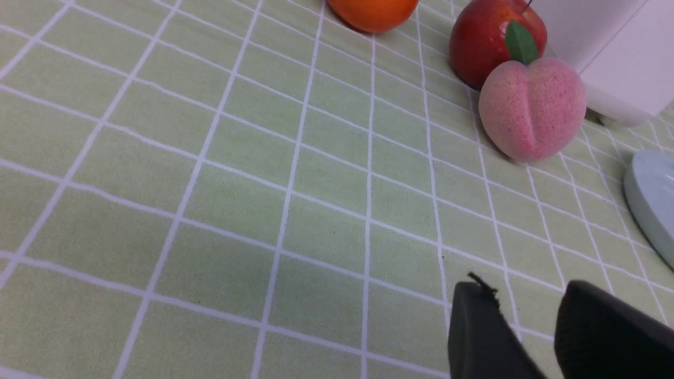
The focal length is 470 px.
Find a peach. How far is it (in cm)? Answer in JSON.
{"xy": [532, 95], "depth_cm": 34.3}
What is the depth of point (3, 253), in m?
0.174
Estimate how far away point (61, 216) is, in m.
0.192
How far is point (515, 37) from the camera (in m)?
0.354
